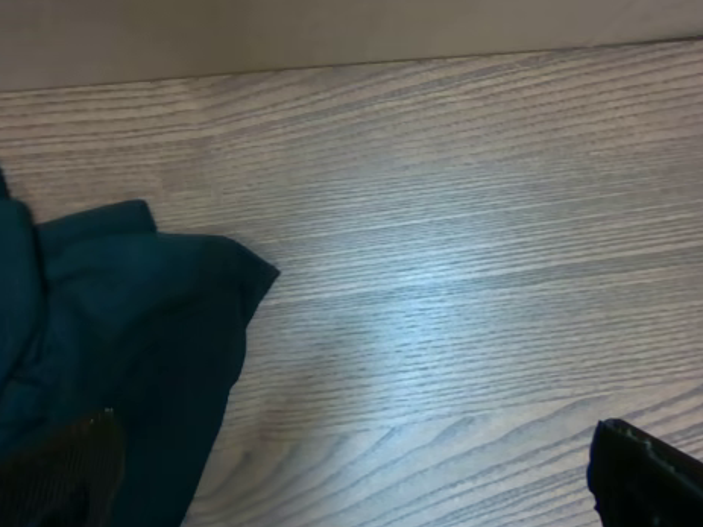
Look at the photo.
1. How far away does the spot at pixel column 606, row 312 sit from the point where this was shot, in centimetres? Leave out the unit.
34.3
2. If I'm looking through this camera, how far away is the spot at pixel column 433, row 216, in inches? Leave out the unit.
13.6
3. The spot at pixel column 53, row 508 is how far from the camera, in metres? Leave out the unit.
0.076
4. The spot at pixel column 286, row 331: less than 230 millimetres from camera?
Nope.
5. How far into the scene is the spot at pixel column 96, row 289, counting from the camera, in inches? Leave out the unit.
12.2
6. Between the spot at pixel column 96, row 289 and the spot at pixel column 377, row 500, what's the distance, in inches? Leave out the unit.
8.8
